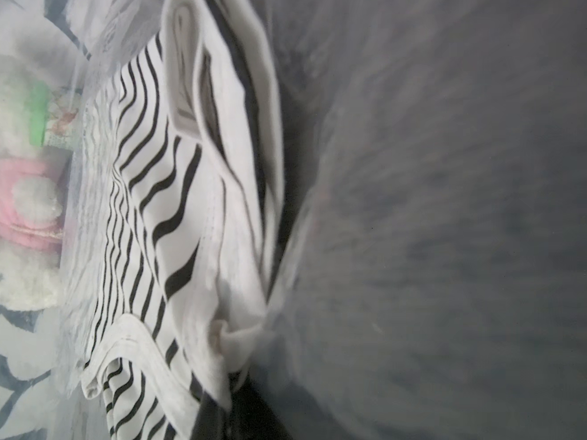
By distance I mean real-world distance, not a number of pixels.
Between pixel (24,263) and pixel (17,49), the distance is 24.7 cm.
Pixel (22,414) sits 39.9 cm from the camera.
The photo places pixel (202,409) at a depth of 7.8 cm.
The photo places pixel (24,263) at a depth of 31.7 cm.
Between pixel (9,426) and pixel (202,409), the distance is 57.5 cm.
